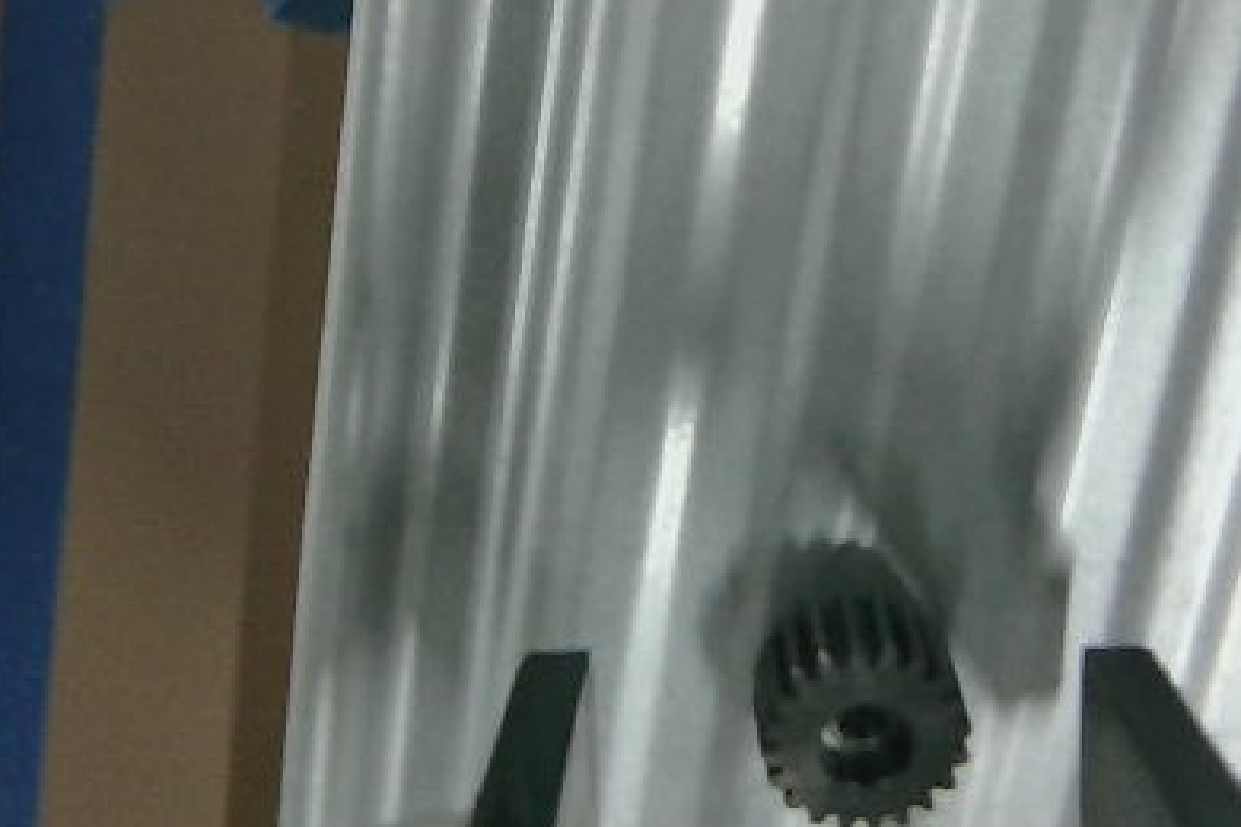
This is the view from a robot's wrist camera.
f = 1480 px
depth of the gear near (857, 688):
147 mm
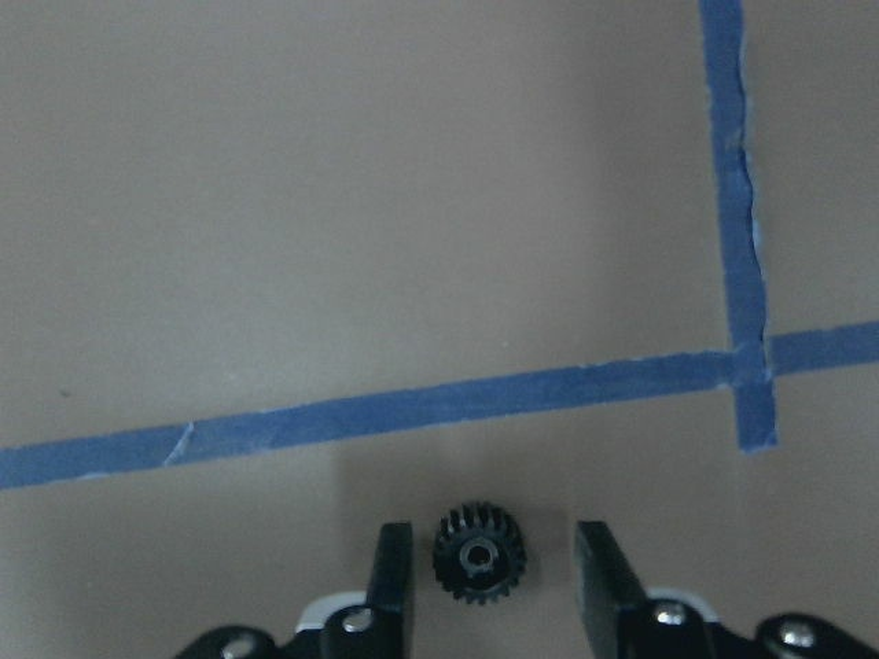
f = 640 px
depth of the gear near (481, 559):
154 mm
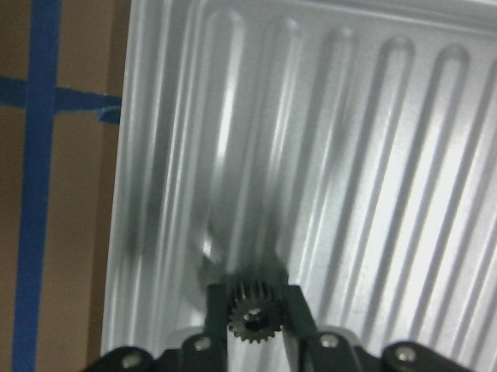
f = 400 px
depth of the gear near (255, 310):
142 mm
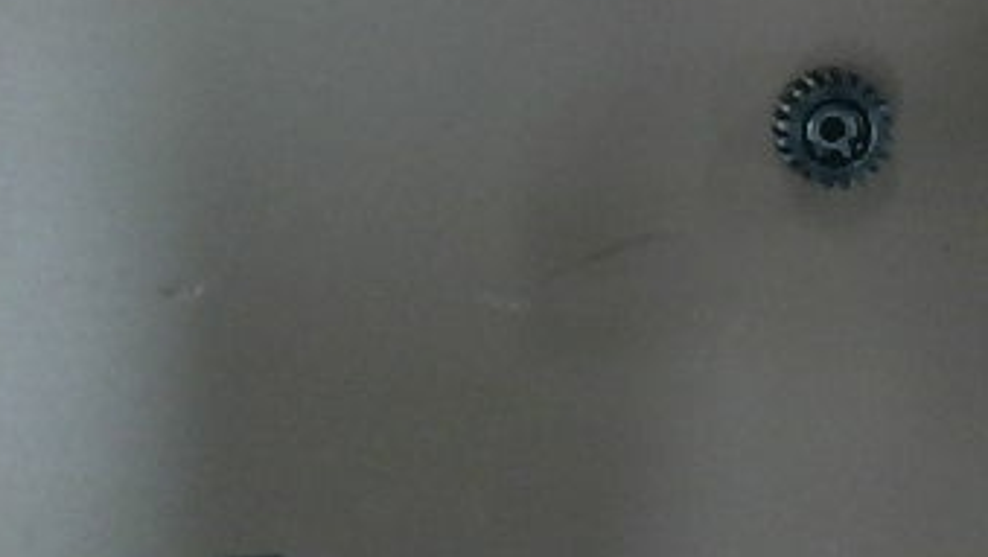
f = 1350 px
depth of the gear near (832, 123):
256 mm
